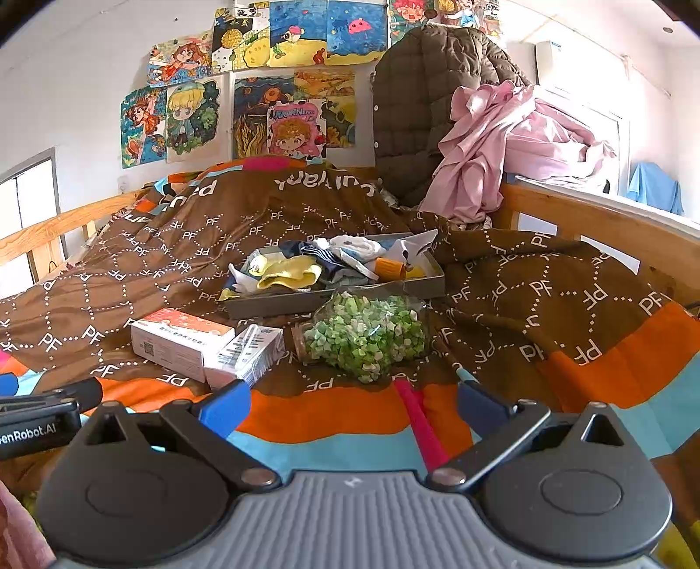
### Determine whether the surface at x=192, y=534 or the surface at x=159, y=113 is closer to the camera.
[1] the surface at x=192, y=534
[2] the surface at x=159, y=113
1

### Check whether the distance from the camera to the surface at x=83, y=321 is below 100 millimeters.
[1] Yes
[2] No
2

### farther from camera: the surface at x=371, y=454 or the surface at x=436, y=319?
[1] the surface at x=436, y=319
[2] the surface at x=371, y=454
1

### How far into the scene is the surface at x=173, y=334, counting from the camera?
[1] 692 millimeters
[2] 357 millimeters
[3] 2597 millimeters
[4] 1341 millimeters
2

### How much distance separates the camera from the surface at x=572, y=310?
[1] 102 millimeters
[2] 59 millimeters
[3] 178 millimeters
[4] 310 millimeters
4

### dist the surface at x=173, y=334 to the surface at x=159, y=113?
[1] 882 millimeters
[2] 1298 millimeters
2

